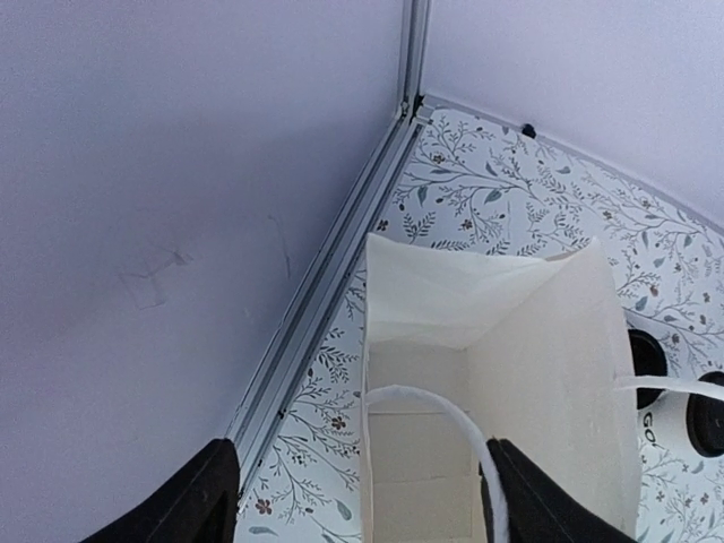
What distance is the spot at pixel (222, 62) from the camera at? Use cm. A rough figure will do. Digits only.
20
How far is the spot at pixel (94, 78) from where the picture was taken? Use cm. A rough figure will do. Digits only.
12
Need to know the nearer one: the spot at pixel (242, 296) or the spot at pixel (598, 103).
spot at pixel (242, 296)
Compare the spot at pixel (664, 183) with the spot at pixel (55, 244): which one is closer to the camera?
spot at pixel (55, 244)
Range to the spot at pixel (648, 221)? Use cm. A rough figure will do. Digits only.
47
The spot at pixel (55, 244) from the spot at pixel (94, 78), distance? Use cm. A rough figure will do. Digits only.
8
